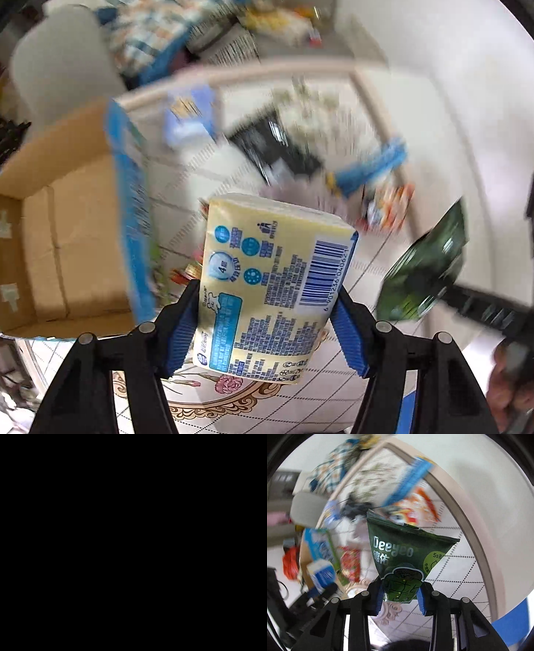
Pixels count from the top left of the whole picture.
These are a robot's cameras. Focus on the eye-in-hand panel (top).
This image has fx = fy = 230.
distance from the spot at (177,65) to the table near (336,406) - 106.8 centimeters.
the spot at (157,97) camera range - 28.7 centimeters.
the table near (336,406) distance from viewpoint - 24.4 centimeters.
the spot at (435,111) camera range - 35.2 centimeters.
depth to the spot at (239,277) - 8.6 centimeters.
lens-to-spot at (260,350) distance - 9.1 centimeters.
